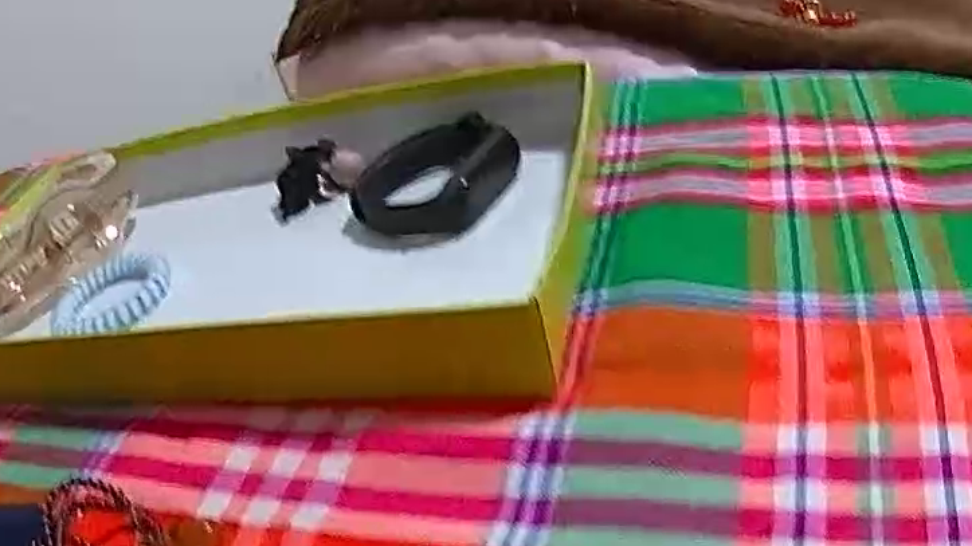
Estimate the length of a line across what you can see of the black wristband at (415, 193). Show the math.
Actual span ≈ 6.5 cm
Opposite edges: (360, 221), (519, 142)
Apparent span = √((519 - 360)² + (221 - 142)²) = 178 px
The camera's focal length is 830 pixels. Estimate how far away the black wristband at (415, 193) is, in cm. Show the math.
Depth = focal length · actual span / apparent span = 830 · 6.5 / 178 = 30.3 cm
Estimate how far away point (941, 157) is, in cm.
23.1
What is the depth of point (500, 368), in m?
0.210
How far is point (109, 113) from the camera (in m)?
1.080
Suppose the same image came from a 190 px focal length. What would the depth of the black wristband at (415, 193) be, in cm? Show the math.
Depth = focal length · actual span / apparent span = 190 · 6.5 / 178 = 6.9 cm
